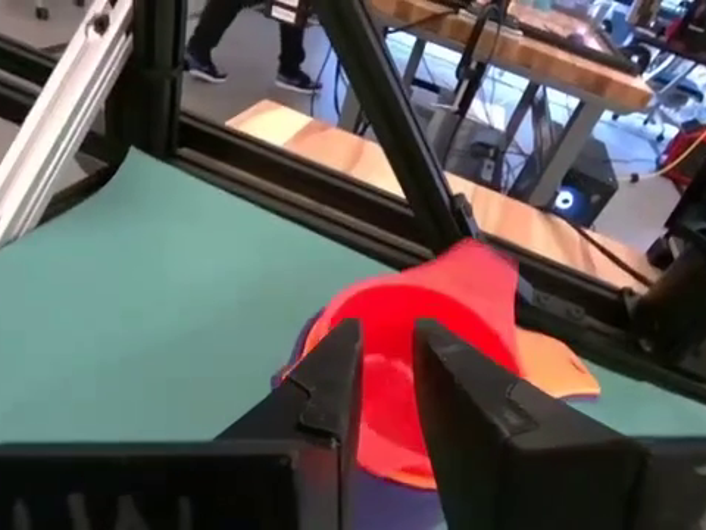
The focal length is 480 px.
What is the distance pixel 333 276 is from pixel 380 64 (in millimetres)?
121

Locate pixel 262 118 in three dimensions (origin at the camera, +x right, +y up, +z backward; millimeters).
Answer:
(-81, 131, -426)

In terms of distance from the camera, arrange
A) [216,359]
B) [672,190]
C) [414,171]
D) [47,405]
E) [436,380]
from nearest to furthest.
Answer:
[436,380] < [47,405] < [216,359] < [414,171] < [672,190]

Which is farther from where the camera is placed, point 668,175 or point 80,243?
point 668,175

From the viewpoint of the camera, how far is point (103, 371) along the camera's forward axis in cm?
20.4

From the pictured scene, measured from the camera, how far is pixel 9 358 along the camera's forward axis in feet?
0.644

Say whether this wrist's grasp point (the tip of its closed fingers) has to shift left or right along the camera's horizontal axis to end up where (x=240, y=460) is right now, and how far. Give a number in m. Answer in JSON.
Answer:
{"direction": "left", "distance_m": 0.018}

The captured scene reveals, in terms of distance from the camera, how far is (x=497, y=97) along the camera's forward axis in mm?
2582

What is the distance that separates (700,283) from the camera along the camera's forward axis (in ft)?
0.861

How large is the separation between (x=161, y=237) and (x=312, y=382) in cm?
22.8

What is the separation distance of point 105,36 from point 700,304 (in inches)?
13.99

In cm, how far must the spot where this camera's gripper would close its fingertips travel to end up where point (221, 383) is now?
13.1

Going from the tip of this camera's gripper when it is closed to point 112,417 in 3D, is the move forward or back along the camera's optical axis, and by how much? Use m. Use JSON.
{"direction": "forward", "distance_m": 0.081}

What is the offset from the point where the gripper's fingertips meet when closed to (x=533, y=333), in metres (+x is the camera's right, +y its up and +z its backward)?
(0.097, -0.023, -0.177)

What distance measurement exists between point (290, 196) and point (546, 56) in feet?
3.497

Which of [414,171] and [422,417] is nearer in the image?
[422,417]

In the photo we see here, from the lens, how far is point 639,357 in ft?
0.934

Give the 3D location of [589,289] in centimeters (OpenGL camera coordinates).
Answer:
(15.9, -1.6, -32.1)

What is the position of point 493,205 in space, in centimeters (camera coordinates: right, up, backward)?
(12.5, 5.3, -42.5)

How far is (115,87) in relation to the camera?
278mm

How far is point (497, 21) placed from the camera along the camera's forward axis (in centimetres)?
117.7

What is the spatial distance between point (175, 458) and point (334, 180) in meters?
0.308

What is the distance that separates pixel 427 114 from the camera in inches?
88.06

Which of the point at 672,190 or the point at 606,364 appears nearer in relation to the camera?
the point at 606,364

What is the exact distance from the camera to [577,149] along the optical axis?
1.222 meters

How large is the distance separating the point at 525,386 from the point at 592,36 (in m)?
1.708

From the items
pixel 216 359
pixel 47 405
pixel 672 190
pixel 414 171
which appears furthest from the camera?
pixel 672 190
